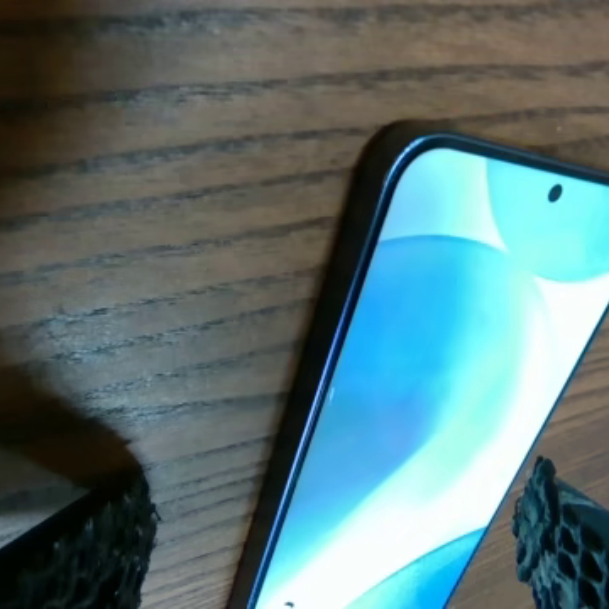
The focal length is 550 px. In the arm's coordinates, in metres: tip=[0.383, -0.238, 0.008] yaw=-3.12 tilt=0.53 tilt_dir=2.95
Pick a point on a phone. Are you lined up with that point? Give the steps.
Phone: at (494, 234)
Spot straight below the gripper: (308, 455)
Offset right in the picture ~ 0.037 m
Offset up in the picture ~ 0.038 m
Picture right, in the arm's axes = (cos(yaw), sin(yaw)) = (cos(-3.12), sin(-3.12)) = (-1.000, -0.022)
Picture up, in the arm's axes = (-sin(yaw), cos(yaw)) = (0.022, -1.000)
Move = offset right * picture right + offset up * picture up = 0.037 * (-1.000, -0.022) + 0.038 * (0.022, -1.000) = (-0.036, -0.039) m
Target = tip + move = (0.383, -0.238) + (-0.036, -0.039) = (0.347, -0.277) m
Distance to move = sqrt((-0.036)**2 + (-0.039)**2) = 0.053 m
Lined up (within 0.02 m)? 0.053 >= 0.02, so no
